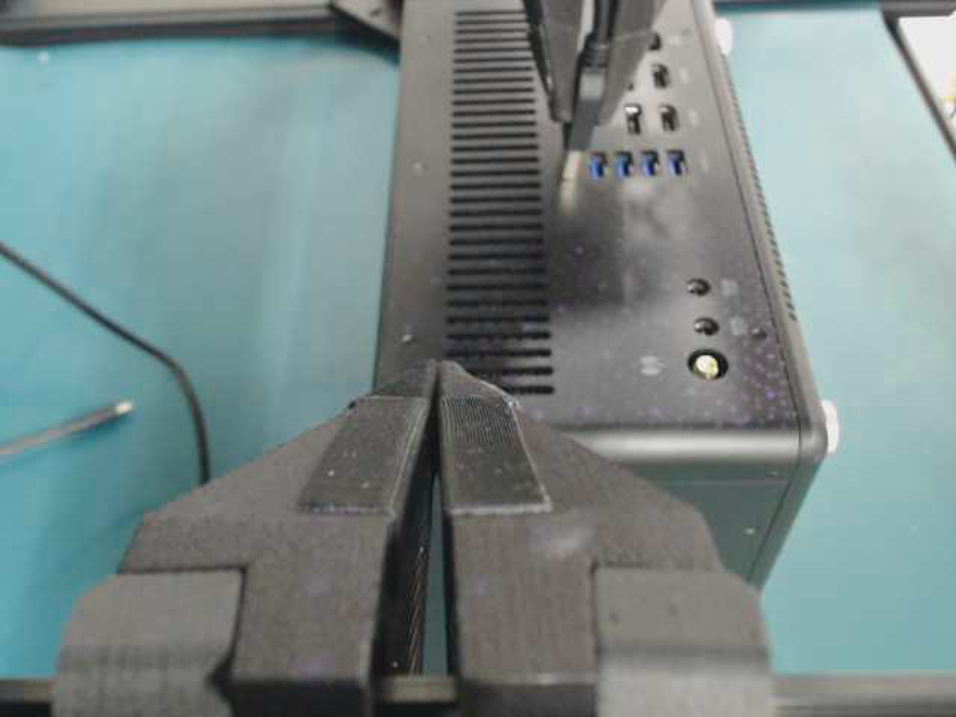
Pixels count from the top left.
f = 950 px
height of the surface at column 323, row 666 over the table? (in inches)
It's 13.0 inches up.
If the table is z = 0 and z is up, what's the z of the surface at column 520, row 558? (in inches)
Its height is 12.9 inches.
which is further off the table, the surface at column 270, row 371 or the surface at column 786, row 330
The surface at column 786, row 330 is higher.
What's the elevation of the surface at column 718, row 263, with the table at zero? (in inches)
It's 7.6 inches up.
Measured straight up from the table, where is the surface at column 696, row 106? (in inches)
Its height is 7.6 inches.
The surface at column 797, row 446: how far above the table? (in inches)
Its height is 7.4 inches.
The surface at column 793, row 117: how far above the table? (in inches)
It's 0.0 inches up.
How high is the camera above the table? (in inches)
It's 15.5 inches up.
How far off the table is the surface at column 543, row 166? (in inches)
It's 7.6 inches up.
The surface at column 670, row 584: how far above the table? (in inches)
Its height is 12.9 inches.
